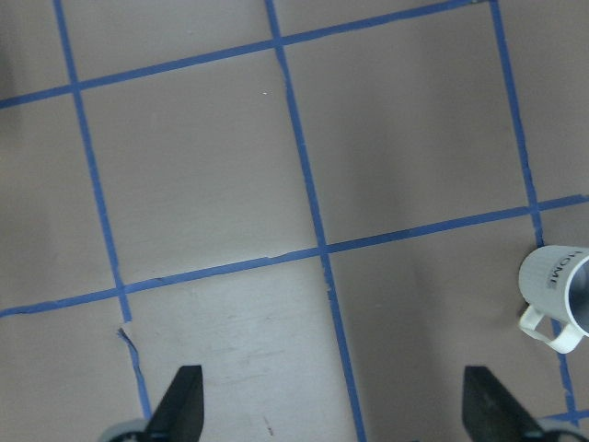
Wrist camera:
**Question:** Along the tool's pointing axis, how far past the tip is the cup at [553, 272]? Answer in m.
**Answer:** Around 0.252 m forward.

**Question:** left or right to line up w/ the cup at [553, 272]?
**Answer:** Looks like right.

